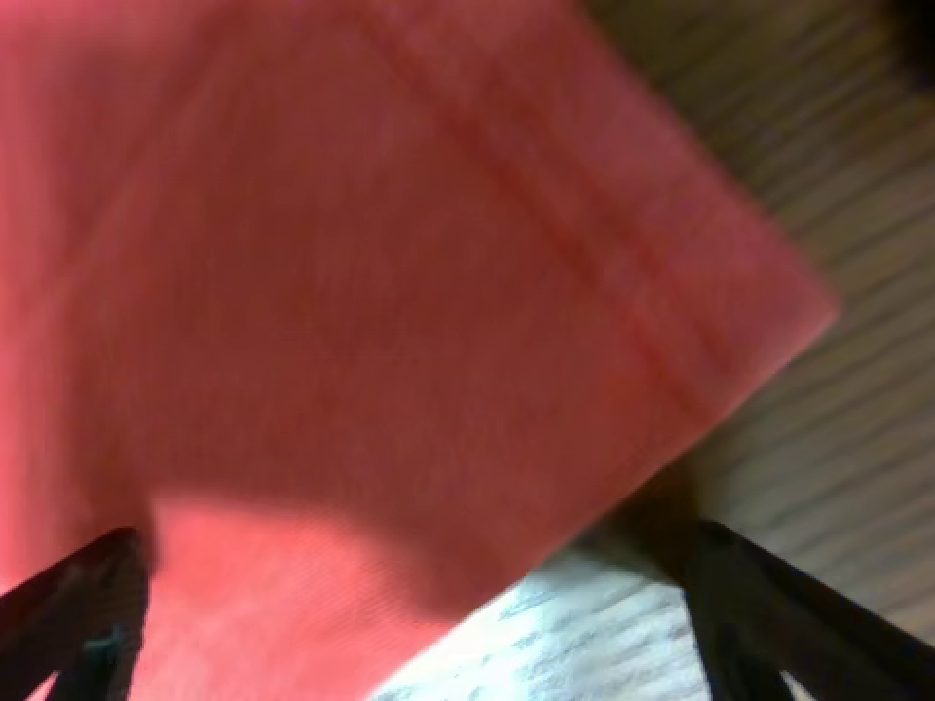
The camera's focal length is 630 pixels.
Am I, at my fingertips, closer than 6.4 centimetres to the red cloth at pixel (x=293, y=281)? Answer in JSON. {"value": true}
